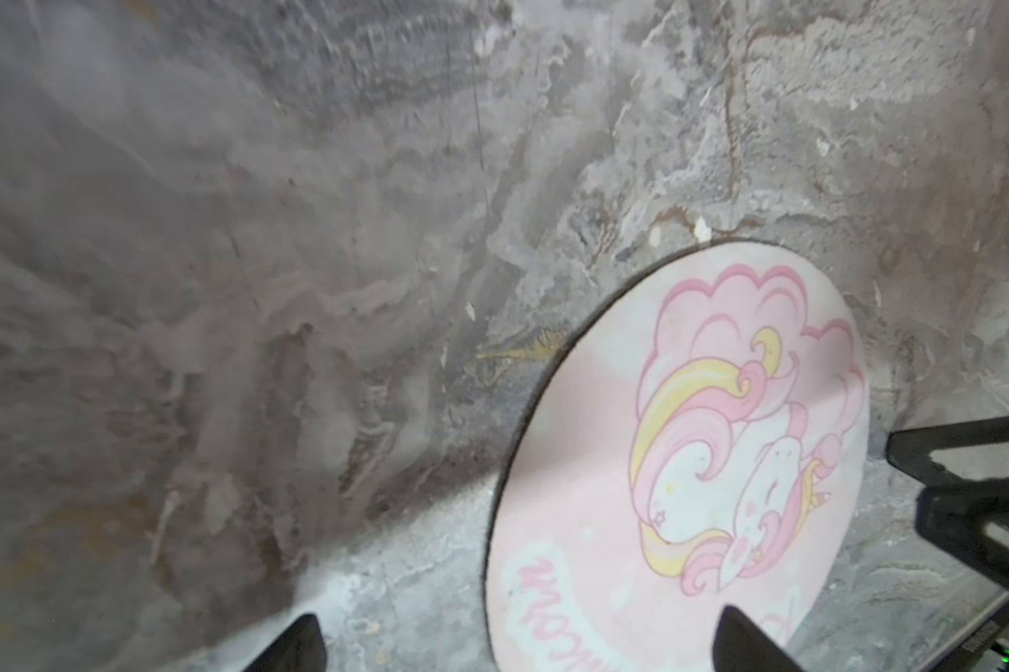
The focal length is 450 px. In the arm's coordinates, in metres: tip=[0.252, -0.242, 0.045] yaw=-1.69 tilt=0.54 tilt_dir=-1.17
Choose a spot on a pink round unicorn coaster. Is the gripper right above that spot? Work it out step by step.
Pink round unicorn coaster: pixel (682, 487)
Going straight down, the gripper lands at: (470, 546)
Error right in the picture ≈ 0.076 m
Error up in the picture ≈ -0.001 m
Picture right, in the arm's axes = (cos(yaw), sin(yaw)) = (cos(-1.69), sin(-1.69)) = (-0.119, -0.993)
Picture up, in the arm's axes = (-sin(yaw), cos(yaw)) = (0.993, -0.119)
Move = error right × picture right + error up × picture up = 0.076 × (-0.119, -0.993) + (-0.001) × (0.993, -0.119) = (-0.010, -0.075) m
New position = tip + move = (0.252, -0.242) + (-0.010, -0.075) = (0.242, -0.317) m
Length of the move = √((-0.010)² + (-0.075)²) = 0.076 m
Lined up (within 0.02 m)? 0.076 ≥ 0.02, so no
